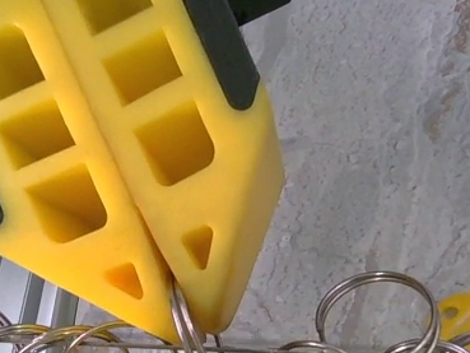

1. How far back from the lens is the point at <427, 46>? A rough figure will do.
0.25 m
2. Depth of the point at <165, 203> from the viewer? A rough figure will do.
0.08 m
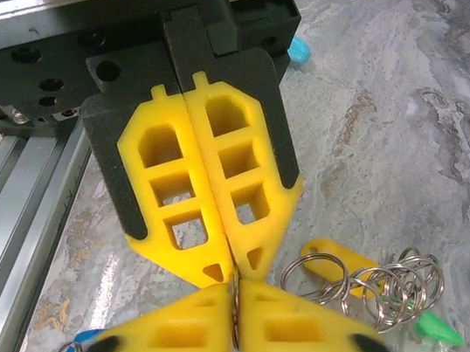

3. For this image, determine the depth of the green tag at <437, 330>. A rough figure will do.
0.17 m
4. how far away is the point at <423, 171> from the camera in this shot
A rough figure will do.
0.24 m
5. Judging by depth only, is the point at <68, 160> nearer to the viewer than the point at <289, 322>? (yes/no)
No
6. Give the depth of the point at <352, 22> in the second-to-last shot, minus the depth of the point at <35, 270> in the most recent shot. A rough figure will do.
0.08 m
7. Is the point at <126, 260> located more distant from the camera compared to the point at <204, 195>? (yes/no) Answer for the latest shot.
Yes
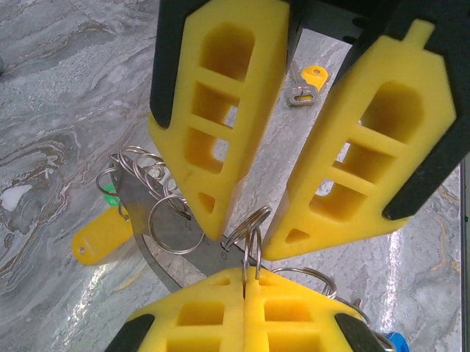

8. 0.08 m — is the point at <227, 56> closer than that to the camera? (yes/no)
Yes
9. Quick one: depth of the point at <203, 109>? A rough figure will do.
0.07 m
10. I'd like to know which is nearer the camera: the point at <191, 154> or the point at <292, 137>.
The point at <191, 154>
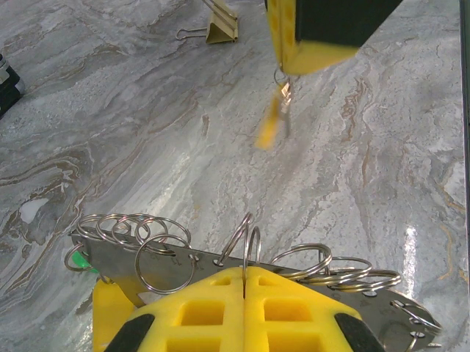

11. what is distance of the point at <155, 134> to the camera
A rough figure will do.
0.24 m
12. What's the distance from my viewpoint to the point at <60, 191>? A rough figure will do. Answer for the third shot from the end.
0.23 m
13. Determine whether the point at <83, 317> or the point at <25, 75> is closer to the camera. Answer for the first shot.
The point at <25, 75>
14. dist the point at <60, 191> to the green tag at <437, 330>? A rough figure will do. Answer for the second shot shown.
0.23 m
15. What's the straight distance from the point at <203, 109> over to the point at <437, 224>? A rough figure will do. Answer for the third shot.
0.18 m
